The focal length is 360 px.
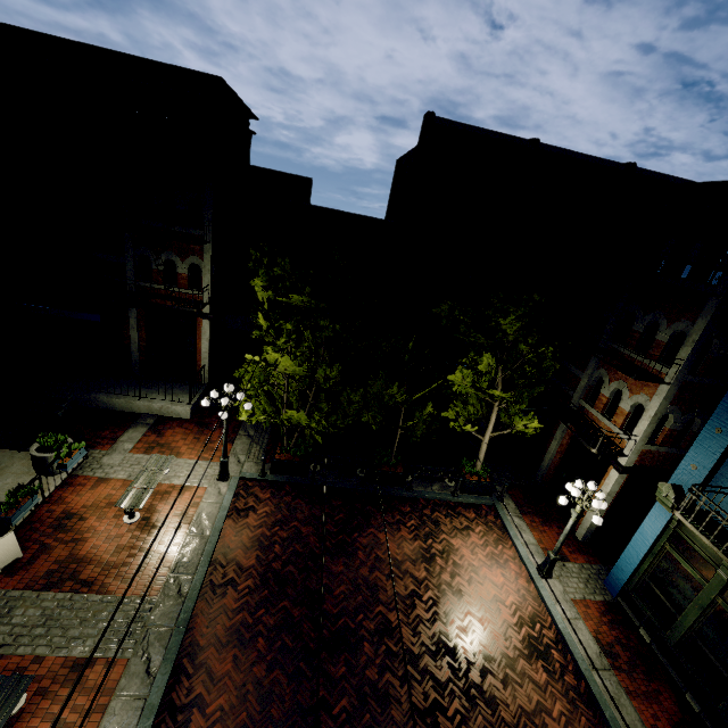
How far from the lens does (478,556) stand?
1183 cm

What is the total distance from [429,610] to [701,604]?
21.9 ft

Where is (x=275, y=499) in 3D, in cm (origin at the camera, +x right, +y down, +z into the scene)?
(-300, 462, 1238)

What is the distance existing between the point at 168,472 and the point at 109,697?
6.30m

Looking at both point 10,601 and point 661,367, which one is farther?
point 661,367

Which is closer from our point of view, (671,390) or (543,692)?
(543,692)

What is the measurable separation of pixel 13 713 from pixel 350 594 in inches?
268

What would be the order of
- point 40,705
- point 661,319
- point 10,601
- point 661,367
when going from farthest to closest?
point 661,319 > point 661,367 > point 10,601 > point 40,705

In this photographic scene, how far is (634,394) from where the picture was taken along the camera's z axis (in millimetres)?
12062

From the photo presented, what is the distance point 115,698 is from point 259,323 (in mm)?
9104

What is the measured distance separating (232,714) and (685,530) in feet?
38.4

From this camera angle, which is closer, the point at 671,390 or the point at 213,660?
the point at 213,660

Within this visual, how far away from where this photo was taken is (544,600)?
10711 millimetres

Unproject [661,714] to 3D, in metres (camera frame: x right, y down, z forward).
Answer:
(6.97, 8.22, 8.53)

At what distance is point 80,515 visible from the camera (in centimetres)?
1034

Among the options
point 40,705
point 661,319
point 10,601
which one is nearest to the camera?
point 40,705

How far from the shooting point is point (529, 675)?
8.88m

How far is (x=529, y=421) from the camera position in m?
13.6

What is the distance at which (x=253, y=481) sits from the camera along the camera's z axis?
12945mm

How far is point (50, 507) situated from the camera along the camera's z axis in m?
10.4

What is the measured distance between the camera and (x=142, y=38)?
253 ft

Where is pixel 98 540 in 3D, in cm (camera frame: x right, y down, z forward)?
(-713, 475, 977)

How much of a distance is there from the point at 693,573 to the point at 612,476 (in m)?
3.33
